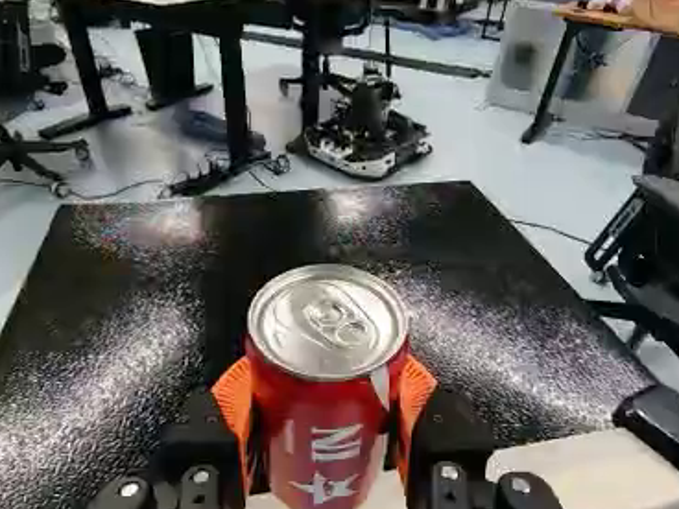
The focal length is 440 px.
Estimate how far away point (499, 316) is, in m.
0.36
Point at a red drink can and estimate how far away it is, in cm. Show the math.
Location: (327, 450)
Endpoints: (255, 390), (397, 390)
Span in pixels = 397 − 255 = 142 px
True span ≈ 5.0 cm
Depth = focal length × true span ÷ span in pixels = 440 × 5.0 ÷ 142 = 15.5 cm
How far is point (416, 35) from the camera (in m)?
4.90
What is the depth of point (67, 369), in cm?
29.8
